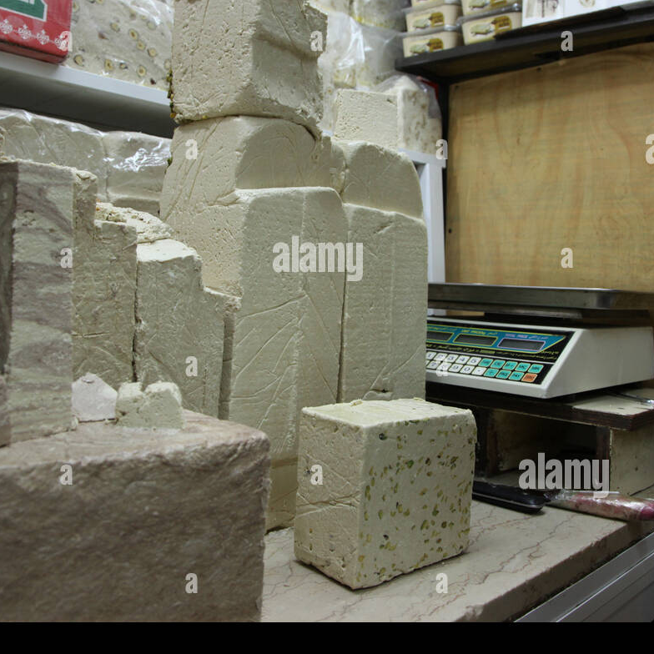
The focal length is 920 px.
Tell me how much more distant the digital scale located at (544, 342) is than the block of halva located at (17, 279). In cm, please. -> 56 cm
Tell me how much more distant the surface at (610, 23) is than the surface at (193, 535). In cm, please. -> 77 cm
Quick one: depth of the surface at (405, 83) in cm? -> 181 cm
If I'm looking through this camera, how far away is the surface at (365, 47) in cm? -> 178 cm
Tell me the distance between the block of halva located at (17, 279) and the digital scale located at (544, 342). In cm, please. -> 82 cm
